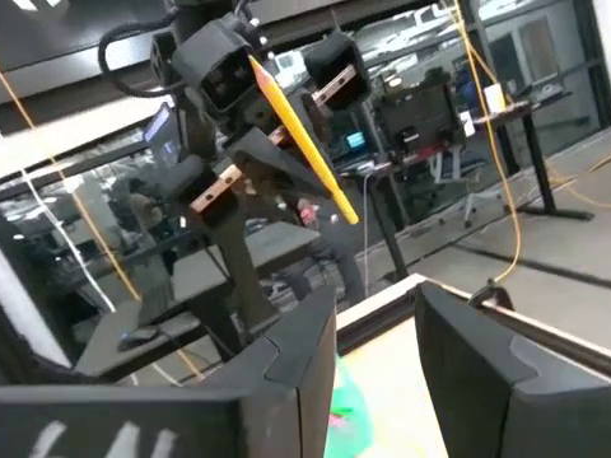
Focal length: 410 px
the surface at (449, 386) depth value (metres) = 0.08
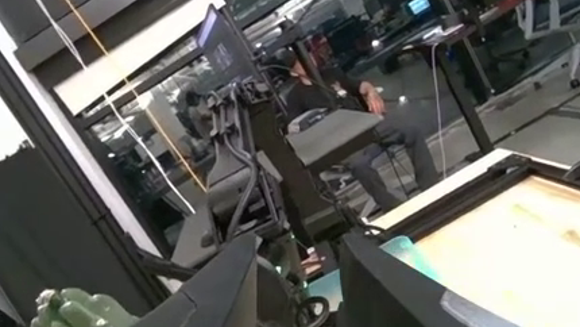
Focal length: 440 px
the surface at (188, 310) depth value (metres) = 0.06
